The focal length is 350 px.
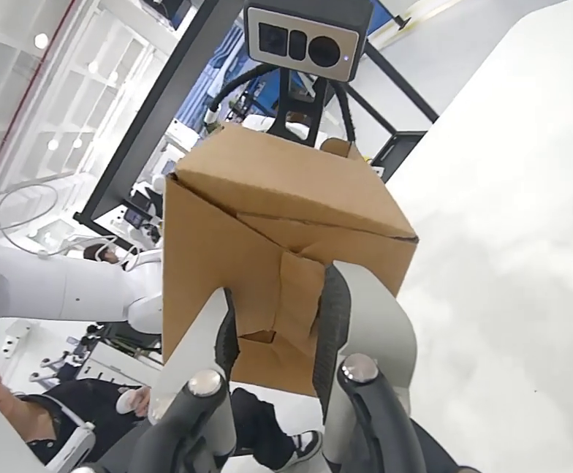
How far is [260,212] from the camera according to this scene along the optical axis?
120mm

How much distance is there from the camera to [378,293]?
0.323 feet

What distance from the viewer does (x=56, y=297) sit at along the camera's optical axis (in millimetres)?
420

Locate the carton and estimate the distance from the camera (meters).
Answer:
(272, 210), 0.121 meters

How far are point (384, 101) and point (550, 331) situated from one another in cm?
304.9

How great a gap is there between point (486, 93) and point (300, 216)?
0.579m

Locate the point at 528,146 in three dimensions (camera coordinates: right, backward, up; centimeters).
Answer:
(28.4, -41.3, 10.4)

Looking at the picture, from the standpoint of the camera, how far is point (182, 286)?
12.2 centimetres

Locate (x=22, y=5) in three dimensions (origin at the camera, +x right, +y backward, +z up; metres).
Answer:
(-2.703, -3.677, 2.360)

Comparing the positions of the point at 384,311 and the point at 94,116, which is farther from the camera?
the point at 94,116

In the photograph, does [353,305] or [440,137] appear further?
[440,137]

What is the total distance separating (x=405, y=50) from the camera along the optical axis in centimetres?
365.6

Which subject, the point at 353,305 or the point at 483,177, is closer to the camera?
the point at 353,305

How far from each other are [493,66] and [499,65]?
1.4 cm

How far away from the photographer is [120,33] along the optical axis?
4.829m

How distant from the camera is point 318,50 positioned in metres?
0.218

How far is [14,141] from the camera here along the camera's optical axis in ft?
13.882

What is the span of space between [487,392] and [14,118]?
17.997ft
